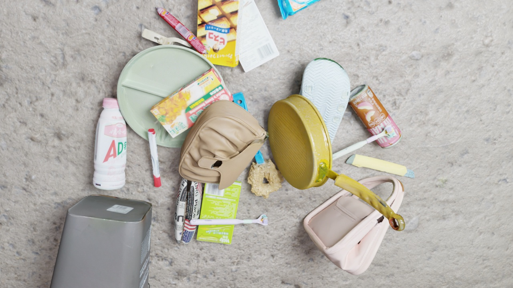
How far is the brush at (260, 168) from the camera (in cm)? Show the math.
Edges: (233, 94), (278, 189)
Actual size across the view ≈ 24.2 cm
Size in the image = √((278 - 233)² + (189 - 94)²) = 105 px
Focal length ≈ 370 px
Distance = focal length · actual size / size in the image = 370 · 24.2 / 105 = 85.3 cm
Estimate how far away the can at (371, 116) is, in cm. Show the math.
Edges: (354, 88), (393, 145)
Actual size across the view ≈ 15.5 cm
Size in the image = √((393 - 354)² + (145 - 88)²) = 69 px
Distance = focal length · actual size / size in the image = 370 · 15.5 / 69 = 83.1 cm
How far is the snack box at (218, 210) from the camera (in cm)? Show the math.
Edges: (236, 181), (226, 244)
Actual size across the view ≈ 15.3 cm
Size in the image = √((236 - 226)² + (244 - 181)²) = 64 px
Distance = focal length · actual size / size in the image = 370 · 15.3 / 64 = 88.5 cm
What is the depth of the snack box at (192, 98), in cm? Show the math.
Edges: (160, 123), (223, 83)
Actual size across the view ≈ 15.6 cm
Size in the image = √((223 - 160)² + (123 - 83)²) = 75 px
Distance = focal length · actual size / size in the image = 370 · 15.6 / 75 = 77.0 cm
